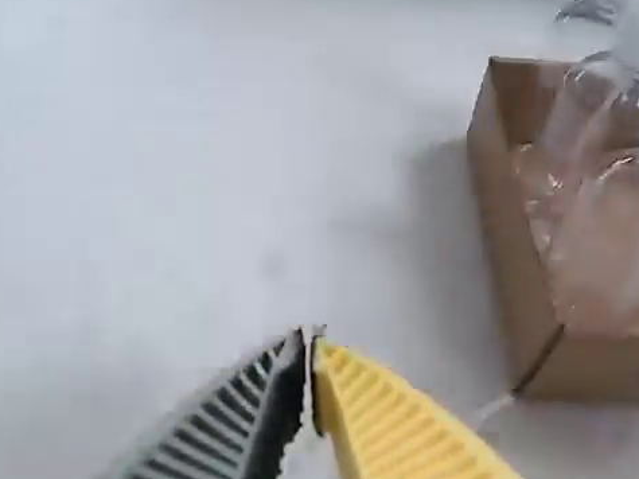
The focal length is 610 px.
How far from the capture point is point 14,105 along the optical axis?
33.3 centimetres

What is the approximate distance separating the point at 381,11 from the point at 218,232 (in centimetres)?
21.2

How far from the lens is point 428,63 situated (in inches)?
14.58

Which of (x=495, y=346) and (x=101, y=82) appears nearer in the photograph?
(x=495, y=346)

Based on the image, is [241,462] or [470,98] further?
[470,98]

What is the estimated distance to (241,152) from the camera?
0.32m

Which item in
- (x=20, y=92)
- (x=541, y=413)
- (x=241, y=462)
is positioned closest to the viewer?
(x=241, y=462)

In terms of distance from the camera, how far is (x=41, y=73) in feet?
1.16

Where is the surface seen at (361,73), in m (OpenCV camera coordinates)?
(0.025, -0.101, 0.364)

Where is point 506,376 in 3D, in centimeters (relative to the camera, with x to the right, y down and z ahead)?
(7.6, 5.6, 24.7)

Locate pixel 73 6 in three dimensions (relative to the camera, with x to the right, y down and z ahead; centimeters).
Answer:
(-15.8, -15.1, 39.7)

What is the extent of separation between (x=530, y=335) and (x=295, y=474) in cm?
10.4

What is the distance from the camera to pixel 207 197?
0.978 ft

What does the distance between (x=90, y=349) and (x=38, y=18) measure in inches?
9.74

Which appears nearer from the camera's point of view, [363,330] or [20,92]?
[363,330]

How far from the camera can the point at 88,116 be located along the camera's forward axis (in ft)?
1.08

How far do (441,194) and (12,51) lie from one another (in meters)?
0.26

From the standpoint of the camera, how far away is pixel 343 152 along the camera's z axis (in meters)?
0.32

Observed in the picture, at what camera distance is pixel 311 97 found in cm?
34.9

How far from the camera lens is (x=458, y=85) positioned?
0.36 metres

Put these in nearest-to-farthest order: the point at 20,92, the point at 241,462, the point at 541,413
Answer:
the point at 241,462, the point at 541,413, the point at 20,92

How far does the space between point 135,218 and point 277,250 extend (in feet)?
0.22

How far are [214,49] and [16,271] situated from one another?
0.18m
